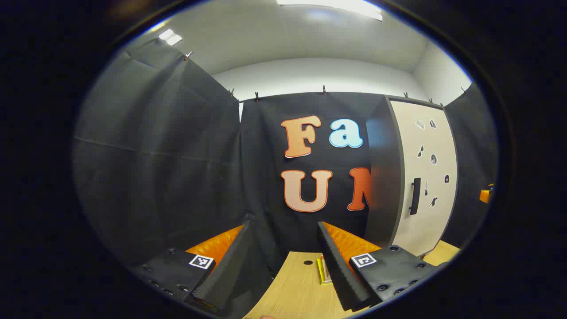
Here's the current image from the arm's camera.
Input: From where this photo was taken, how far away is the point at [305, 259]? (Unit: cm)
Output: Somewhere near 70.2 centimeters.
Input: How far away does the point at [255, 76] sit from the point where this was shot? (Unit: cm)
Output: 128.8 centimeters or so.
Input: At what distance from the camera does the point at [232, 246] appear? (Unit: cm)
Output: The depth is 9.4 centimeters.
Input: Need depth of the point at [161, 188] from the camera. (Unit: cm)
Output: Looks like 37.6 centimeters.
